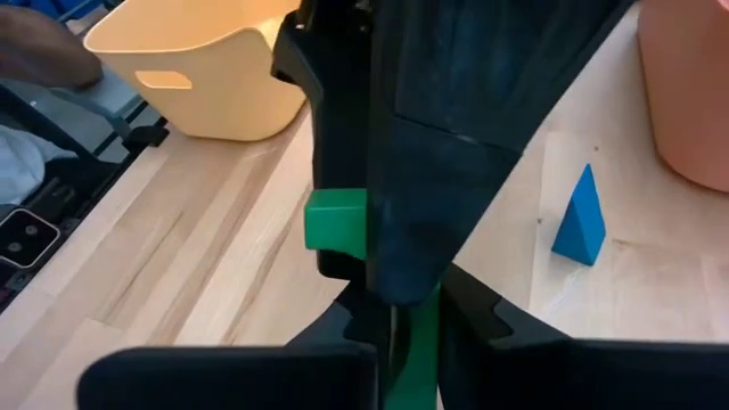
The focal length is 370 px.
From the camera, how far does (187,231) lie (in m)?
0.332

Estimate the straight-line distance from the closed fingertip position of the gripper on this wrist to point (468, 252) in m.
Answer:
0.167

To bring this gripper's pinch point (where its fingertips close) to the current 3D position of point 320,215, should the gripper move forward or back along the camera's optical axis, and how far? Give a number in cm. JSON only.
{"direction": "back", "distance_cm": 3.1}

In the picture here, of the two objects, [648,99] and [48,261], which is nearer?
[648,99]

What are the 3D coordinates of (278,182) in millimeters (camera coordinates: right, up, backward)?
(-82, 23, -346)

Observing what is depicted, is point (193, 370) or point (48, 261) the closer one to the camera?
point (193, 370)

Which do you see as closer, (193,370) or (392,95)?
(193,370)

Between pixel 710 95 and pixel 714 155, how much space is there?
0.140 feet

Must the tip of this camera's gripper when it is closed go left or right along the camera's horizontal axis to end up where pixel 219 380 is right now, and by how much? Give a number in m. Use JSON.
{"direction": "left", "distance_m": 0.025}

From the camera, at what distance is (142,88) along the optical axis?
346 mm

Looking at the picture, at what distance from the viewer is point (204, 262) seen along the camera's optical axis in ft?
1.007

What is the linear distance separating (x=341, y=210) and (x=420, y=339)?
0.112 feet

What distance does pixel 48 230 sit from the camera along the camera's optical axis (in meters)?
0.346

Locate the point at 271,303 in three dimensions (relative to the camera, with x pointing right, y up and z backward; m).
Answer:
(-0.070, -0.071, -0.270)

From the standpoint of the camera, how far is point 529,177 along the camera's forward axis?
11.44 inches

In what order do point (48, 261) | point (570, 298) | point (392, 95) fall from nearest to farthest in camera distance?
point (392, 95) < point (570, 298) < point (48, 261)

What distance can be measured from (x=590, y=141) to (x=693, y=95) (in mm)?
83

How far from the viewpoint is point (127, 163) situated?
0.416 metres

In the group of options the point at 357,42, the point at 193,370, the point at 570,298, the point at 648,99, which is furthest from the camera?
the point at 648,99

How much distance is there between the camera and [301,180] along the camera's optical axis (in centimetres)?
34.1

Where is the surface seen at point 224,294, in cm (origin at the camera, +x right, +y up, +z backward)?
(-10.9, -6.8, -28.3)

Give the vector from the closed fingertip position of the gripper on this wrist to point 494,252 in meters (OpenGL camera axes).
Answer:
(0.081, -0.014, -0.150)

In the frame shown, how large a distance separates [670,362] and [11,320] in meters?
0.443

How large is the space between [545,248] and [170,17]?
0.454 metres

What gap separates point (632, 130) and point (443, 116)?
315 mm

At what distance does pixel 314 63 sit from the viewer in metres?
0.109

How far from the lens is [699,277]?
0.726 ft
